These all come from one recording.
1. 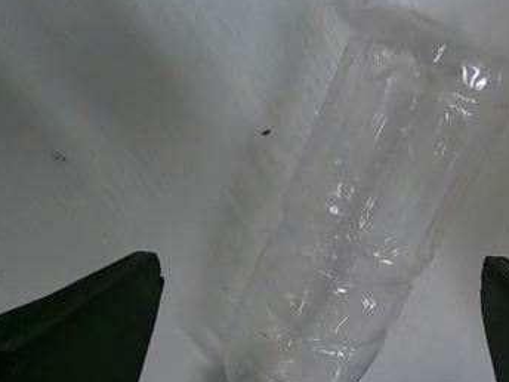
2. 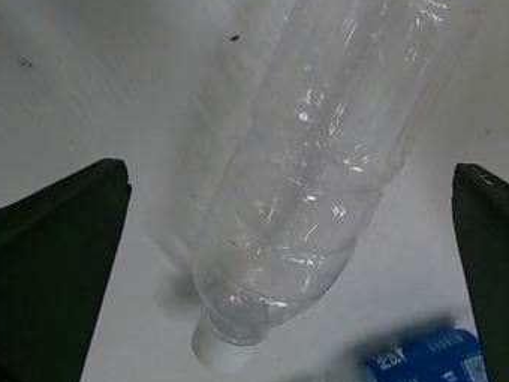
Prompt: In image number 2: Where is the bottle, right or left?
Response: right

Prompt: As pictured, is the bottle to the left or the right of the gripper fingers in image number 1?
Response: right

